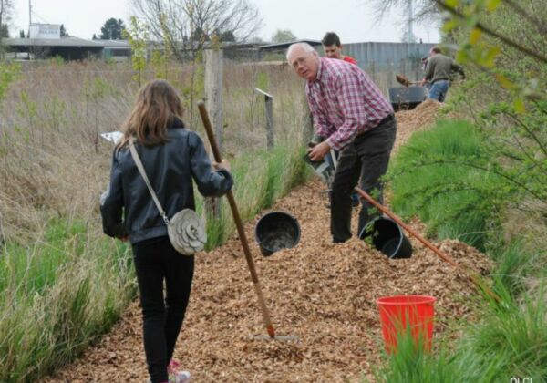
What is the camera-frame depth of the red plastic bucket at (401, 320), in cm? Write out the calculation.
Edge pixels: (379, 321), (434, 321)
Real size parallel to the image plane ≈ 25.6 cm
Apparent size = 434 - 379 = 55 px
Focal length ≈ 880 px
Distance from the camera = focal length * real size / apparent size = 880 * 25.6 / 55 = 409.6 cm
